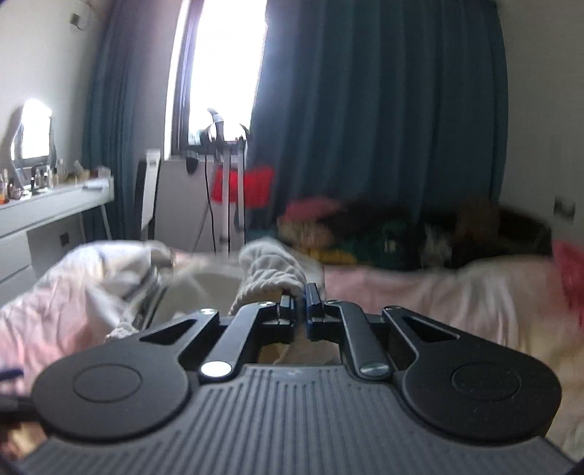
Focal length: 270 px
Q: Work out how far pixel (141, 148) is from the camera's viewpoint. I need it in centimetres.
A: Looks like 163.6cm.
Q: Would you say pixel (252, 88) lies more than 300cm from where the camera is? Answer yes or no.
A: no
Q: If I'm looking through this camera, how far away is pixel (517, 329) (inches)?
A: 15.9in, roughly.
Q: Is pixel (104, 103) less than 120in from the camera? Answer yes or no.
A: yes
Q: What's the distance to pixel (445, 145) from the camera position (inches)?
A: Looks like 56.9in.
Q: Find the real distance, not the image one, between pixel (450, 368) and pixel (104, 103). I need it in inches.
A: About 87.6in apart.
